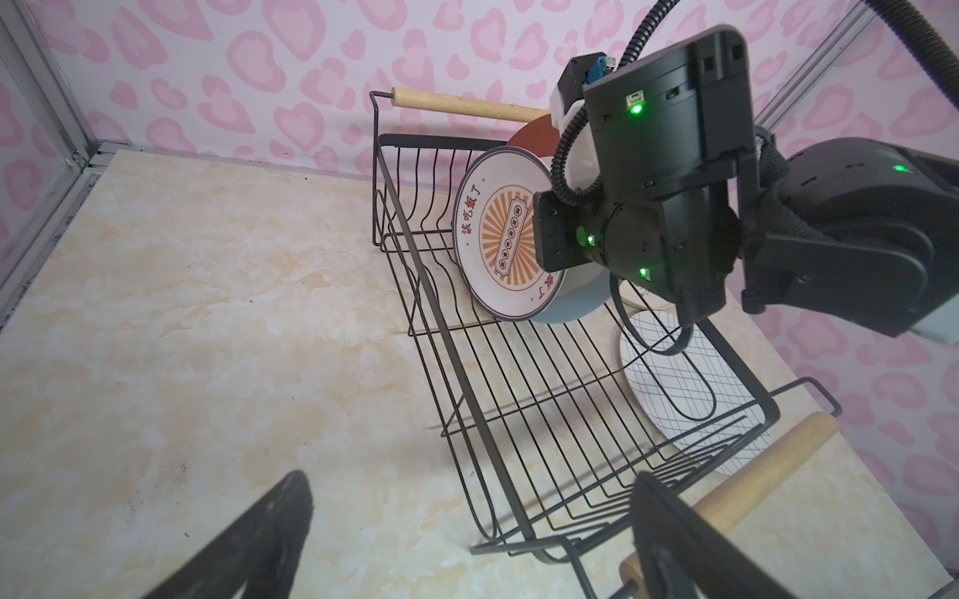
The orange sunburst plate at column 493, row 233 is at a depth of 44.8 cm.
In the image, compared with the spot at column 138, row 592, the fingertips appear higher.
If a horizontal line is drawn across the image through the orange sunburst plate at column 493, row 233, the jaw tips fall below it.
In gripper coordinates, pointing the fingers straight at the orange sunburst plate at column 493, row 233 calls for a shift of 4.2 cm to the right and 4.0 cm down.
